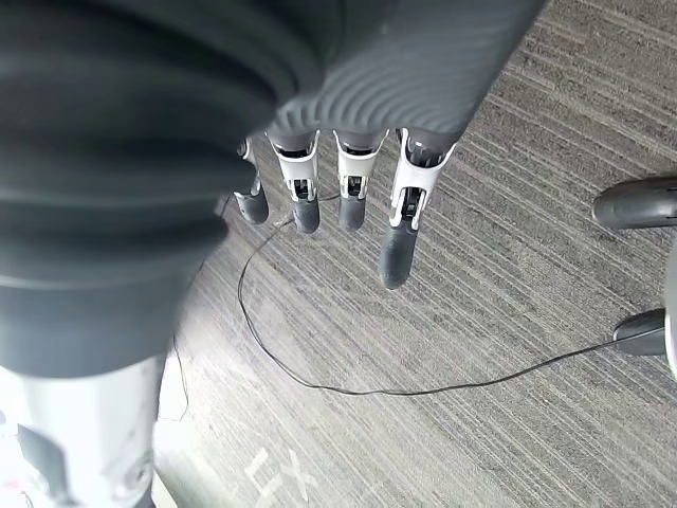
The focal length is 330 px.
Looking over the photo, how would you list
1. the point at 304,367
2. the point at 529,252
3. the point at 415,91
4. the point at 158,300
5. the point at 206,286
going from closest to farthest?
the point at 158,300
the point at 415,91
the point at 529,252
the point at 304,367
the point at 206,286

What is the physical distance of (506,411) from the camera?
632 mm

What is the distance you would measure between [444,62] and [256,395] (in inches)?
48.37

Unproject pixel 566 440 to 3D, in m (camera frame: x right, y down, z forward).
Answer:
(0.425, 0.297, 0.582)

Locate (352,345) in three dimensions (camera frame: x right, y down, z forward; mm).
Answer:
(74, 184, 816)

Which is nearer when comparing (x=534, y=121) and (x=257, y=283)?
(x=534, y=121)

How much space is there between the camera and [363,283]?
2.463ft

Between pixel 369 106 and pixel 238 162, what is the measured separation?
3.9cm

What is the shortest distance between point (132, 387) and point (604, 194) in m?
0.617

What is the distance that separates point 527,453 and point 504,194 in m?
0.483

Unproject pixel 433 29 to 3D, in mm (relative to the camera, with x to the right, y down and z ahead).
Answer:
(22, -47, 65)

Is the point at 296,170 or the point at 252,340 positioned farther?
the point at 252,340

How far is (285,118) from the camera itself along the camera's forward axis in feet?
0.314

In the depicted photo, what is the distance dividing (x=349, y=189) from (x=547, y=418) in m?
0.654

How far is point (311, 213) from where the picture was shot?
0.182m

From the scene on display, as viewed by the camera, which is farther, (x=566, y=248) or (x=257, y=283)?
(x=257, y=283)

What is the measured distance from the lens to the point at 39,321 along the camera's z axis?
0.166 ft

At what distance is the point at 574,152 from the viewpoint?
1.594 ft

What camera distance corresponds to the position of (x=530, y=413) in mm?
607

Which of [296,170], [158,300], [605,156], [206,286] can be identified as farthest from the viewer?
[206,286]

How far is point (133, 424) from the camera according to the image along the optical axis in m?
0.063

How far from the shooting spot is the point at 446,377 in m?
0.689
